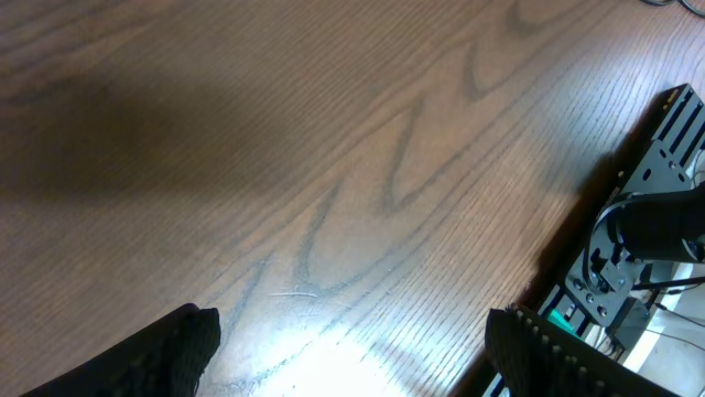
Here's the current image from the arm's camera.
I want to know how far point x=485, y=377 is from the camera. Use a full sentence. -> The range from the camera to point x=485, y=377 is 0.313 m.
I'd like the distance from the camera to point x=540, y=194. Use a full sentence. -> Looking through the camera, point x=540, y=194 is about 0.356 m away.
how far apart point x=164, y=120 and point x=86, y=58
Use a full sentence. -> Between point x=164, y=120 and point x=86, y=58, the distance is 0.065 m.
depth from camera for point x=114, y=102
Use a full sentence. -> As far as I can tell, point x=114, y=102 is 0.249 m from the camera.
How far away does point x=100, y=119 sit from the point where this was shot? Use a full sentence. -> From the lens, point x=100, y=119 is about 0.245 m away.
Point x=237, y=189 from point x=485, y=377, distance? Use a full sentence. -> In the real scene, point x=237, y=189 and point x=485, y=377 are separated by 0.265 m, point to point.
